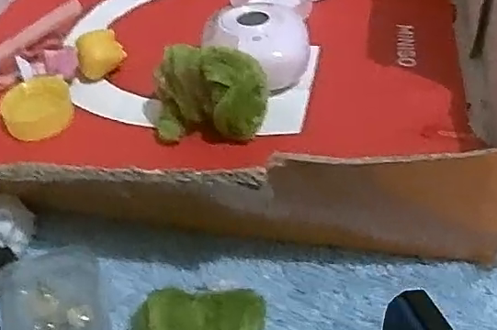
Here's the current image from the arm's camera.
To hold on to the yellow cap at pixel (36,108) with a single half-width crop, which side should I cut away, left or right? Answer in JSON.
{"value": "right"}
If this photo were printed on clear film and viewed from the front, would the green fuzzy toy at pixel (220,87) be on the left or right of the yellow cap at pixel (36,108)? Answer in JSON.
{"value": "right"}
